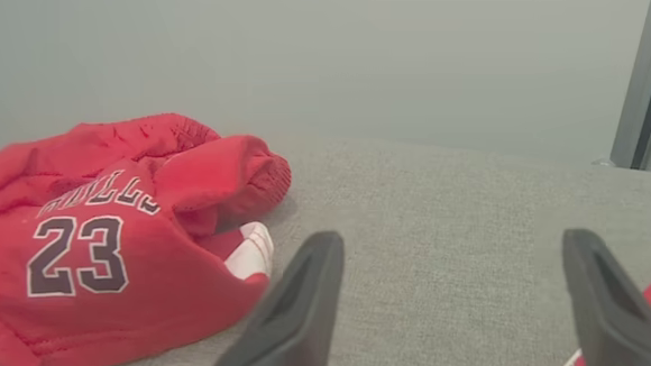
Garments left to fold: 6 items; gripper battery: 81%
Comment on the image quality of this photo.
The picture looks hazy and low in contrast, with the gripper fingers blurred.
Determine whether the spot at pixel (597, 107) is positioned at a distance of less than 1 metre from the camera. Write 1 for yes and 0 for no.
1
how far away is the jersey near (80, 249) from the camera in this shot
Tell me briefly.
0.219 metres or so.
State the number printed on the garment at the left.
23
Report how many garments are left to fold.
6 items
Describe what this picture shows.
A crumpled red garment with lettering and a number lies on a grey surface, with two dark gripper fingers in the foreground and a bit of something red and white at the right edge.
Is the camera closer to the spot at pixel (249, 363) than to the spot at pixel (182, 346)? Write 1 for yes and 0 for no.
1
Let me know the depth of the spot at pixel (619, 129). Tell me briefly.
0.624 metres.
